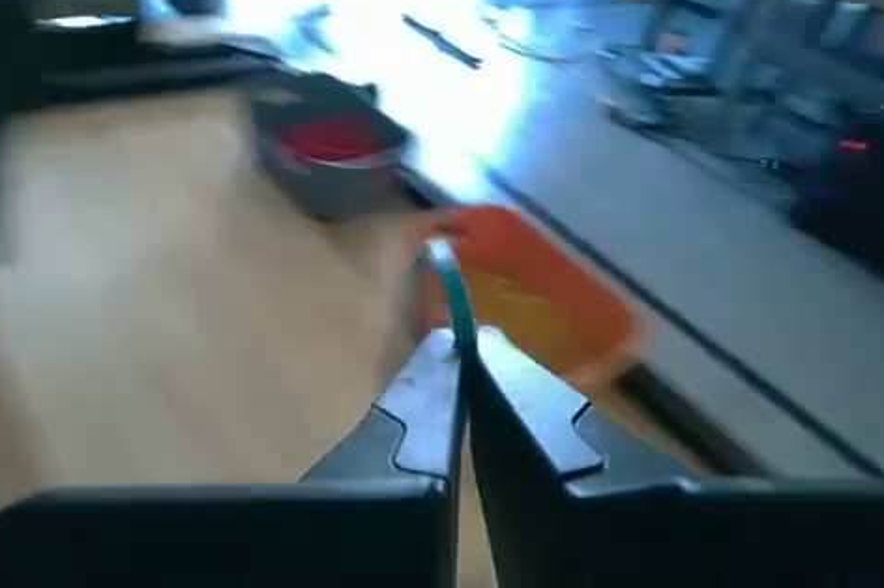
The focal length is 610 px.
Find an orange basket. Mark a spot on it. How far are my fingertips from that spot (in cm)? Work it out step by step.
Where the fingertips would meet: at (471, 356), depth ~ 10.9 cm
Orange basket: at (560, 315), depth ~ 42.7 cm
Forward = object depth - fingertip depth = 42.7 - 10.9 = 31.8 cm
Right of the fingertips ~ 9.3 cm
Down from the fingertips ~ 2.6 cm
Distance = sqrt(forward**2 + right**2 + down**2) = sqrt(31.8**2 + 9.3**2 + 2.6**2) = 33.2 cm
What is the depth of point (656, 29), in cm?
364.2
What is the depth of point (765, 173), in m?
2.843
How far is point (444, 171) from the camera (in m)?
0.575
